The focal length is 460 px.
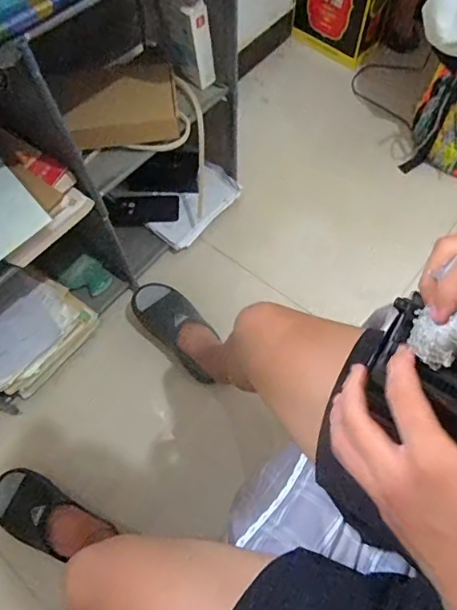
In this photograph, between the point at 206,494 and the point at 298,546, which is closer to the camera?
the point at 298,546

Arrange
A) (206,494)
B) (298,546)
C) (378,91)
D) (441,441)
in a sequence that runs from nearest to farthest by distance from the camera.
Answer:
(441,441)
(298,546)
(206,494)
(378,91)

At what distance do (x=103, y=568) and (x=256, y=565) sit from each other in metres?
0.144

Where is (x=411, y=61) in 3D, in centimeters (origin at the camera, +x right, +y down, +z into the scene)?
(59.9, -79.5, 151.1)

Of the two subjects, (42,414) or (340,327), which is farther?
(42,414)

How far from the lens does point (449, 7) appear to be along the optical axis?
3.296 ft

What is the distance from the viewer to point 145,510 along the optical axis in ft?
3.172

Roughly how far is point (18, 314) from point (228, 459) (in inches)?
22.70

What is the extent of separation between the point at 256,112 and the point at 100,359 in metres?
0.916

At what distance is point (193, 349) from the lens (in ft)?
3.235

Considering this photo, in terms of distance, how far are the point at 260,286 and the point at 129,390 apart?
0.406 m

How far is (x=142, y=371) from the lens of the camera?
1.099 meters

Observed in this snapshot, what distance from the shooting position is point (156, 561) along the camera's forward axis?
43.3 cm

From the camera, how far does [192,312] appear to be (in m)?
1.055

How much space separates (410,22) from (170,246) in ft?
3.406

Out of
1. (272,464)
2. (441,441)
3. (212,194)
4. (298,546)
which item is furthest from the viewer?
(212,194)

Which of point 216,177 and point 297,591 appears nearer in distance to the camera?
point 297,591

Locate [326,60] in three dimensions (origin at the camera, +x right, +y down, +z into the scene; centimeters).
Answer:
(31.1, -77.3, 146.3)

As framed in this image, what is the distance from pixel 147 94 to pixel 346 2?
82.8 cm

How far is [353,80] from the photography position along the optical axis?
1.437 meters

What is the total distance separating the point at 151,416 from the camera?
3.482ft

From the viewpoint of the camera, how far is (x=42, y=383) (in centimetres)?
106.9

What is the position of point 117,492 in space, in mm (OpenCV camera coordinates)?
(-236, 398, 982)
